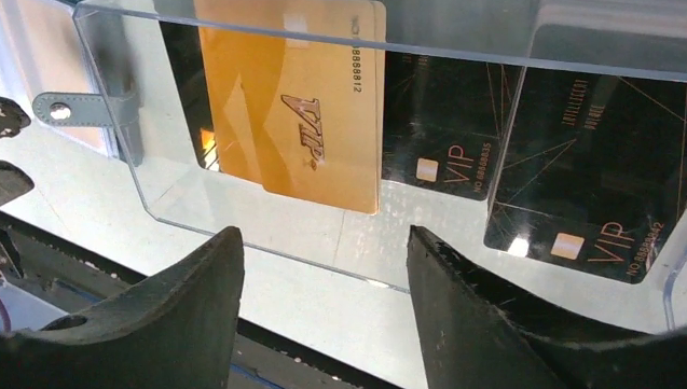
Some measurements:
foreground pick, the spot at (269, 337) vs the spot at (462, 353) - the spot at (462, 353)
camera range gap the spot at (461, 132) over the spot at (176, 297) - 91 mm
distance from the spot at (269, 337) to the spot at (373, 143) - 243 mm
